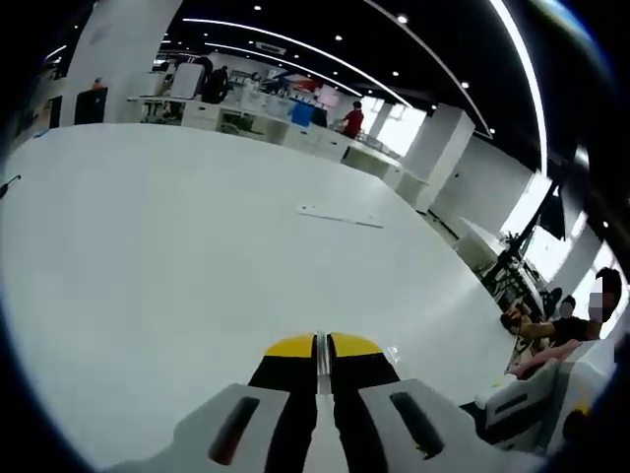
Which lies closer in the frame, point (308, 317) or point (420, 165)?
point (308, 317)

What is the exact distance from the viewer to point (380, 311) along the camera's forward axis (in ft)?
1.098

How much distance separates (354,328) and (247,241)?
0.224 metres

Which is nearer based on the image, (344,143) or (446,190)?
(344,143)

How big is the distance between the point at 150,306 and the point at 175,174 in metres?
0.358

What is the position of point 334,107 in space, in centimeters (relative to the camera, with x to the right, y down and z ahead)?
(38.5, -360.3, 498.7)

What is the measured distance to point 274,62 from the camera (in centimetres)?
418.7

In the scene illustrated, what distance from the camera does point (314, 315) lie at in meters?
0.280

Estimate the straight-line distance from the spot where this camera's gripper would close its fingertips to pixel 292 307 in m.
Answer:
0.162

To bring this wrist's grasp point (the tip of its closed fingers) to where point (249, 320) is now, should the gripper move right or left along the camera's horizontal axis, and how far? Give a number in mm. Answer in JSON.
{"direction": "left", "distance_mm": 85}

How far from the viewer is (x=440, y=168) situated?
11.377ft

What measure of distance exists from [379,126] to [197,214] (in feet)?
20.377

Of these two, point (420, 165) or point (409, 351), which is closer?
point (409, 351)

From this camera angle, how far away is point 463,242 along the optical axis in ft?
6.599

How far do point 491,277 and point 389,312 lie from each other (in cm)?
81.7

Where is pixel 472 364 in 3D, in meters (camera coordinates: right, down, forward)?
(0.326, 0.269, 0.293)

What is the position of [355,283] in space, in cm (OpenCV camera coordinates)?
(6.5, 8.2, 37.0)

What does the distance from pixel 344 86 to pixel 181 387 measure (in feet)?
22.034

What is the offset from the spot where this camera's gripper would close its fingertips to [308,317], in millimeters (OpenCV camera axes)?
(-14, 59, 149)

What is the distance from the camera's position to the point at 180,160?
1.526 ft

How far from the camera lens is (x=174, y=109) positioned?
88.49 inches

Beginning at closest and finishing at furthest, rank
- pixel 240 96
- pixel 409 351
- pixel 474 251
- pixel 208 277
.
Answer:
pixel 208 277
pixel 409 351
pixel 240 96
pixel 474 251

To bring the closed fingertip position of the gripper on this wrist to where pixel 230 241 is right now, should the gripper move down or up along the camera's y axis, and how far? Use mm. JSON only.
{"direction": "up", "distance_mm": 44}

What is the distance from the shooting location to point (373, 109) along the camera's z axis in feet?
17.863

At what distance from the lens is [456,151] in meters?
3.322

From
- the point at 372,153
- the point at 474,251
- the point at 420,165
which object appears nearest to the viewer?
the point at 474,251

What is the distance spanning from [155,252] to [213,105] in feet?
6.110
